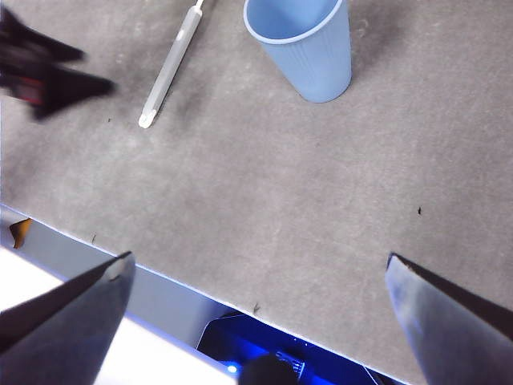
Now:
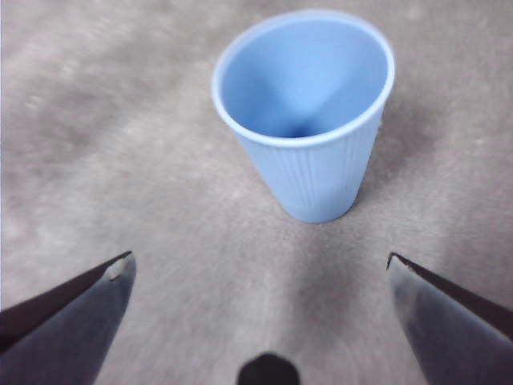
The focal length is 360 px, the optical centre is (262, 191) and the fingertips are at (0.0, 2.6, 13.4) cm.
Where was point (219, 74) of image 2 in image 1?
[246, 3]
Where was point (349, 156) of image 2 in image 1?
[329, 45]
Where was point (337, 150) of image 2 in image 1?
[320, 41]
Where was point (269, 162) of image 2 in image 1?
[282, 57]
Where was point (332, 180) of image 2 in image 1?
[323, 63]
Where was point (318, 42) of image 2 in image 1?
out of view
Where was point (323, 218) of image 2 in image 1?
[328, 98]
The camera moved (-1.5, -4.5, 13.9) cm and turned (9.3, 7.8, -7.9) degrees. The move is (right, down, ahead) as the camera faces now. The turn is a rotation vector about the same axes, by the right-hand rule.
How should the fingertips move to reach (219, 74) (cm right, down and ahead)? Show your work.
In image 1: (246, 3)
Lens distortion: small
Corrected for the turn = (246, 3) rotated by (-9.3, -7.8, 7.9) degrees = (220, 67)
Parallax in y = 67 − 74 = -7 px, too small to triangulate
Depth ≈ 17.1 cm
Right of the camera = (x − centre x) × depth ÷ focal length = (219 − 262) × 17.1 ÷ 360 = -2.0 cm
Down from the camera = (y − centre y) × depth ÷ focal length = (74 − 191) × 17.1 ÷ 360 = -5.6 cm
From the fingertips = (right, down, depth) − fingertips = (-2.0, -5.6, 17.1) − (0.0, 2.6, 13.4) = (-2.0, -8.2, 3.7) cm
Would closing now pinch that exact spot? no
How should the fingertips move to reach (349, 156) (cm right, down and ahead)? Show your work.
In image 1: (329, 45)
Lens distortion: small
Corrected for the turn = (329, 45) rotated by (-9.3, -7.8, 7.9) degrees = (292, 118)
Parallax in x = 292 − 349 = -57 px
Pixels from centre = 292 − 262 = 30 px
Depth = (focal length × move right − pixels from centre × move ahead) ÷ parallax = (360 × (-1.5) − 30 × 13.9) ÷ (-57) = (-540 − 417) ÷ (-57) = -957 ÷ (-57) = 16.8 cm
Right of the camera = (x − centre x) × depth ÷ focal length = (349 − 262) × 16.8 ÷ 360 = 4.1 cm
Down from the camera = (y − centre y) × depth ÷ focal length = (156 − 191) × 16.8 ÷ 360 = -1.6 cm
From the fingertips = (right, down, depth) − fingertips = (4.1, -1.6, 16.8) − (0.0, 2.6, 13.4) = (4.1, -4.2, 3.4) cm
Would closing now pinch that exact spot? no
